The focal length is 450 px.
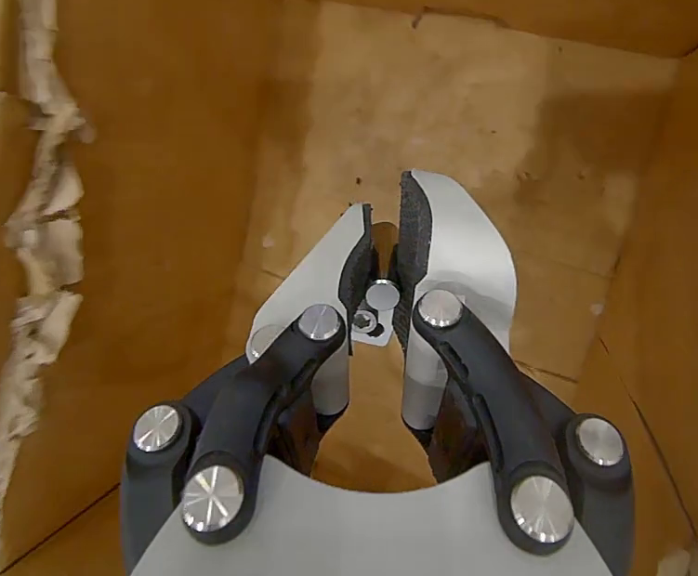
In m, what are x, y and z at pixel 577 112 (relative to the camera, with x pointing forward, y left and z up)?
(0.210, -0.115, 0.088)

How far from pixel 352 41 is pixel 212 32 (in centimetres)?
7.8

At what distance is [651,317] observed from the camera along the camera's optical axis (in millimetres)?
179

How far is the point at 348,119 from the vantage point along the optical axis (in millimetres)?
256

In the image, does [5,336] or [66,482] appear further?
[66,482]

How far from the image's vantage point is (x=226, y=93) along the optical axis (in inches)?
9.30

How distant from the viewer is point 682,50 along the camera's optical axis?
17.2 cm

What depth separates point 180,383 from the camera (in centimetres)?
30.1

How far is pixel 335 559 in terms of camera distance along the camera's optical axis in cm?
6.5

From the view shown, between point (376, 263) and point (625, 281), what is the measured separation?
0.154 metres

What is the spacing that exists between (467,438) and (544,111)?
0.196 m

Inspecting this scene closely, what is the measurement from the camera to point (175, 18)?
0.188 metres

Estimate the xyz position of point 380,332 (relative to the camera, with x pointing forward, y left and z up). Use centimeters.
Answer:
(13.0, -0.6, -1.3)

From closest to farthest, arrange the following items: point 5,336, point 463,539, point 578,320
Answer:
point 463,539 < point 5,336 < point 578,320

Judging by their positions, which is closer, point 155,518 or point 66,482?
point 155,518

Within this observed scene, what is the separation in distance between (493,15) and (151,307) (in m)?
0.233

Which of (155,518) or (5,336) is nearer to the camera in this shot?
(155,518)

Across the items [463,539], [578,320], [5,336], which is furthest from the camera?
[578,320]

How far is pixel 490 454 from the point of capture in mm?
72

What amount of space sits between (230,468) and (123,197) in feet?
0.573

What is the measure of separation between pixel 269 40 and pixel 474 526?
266 millimetres

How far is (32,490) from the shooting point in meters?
0.228

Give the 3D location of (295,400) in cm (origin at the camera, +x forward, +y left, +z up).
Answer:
(8.3, 1.1, -1.9)
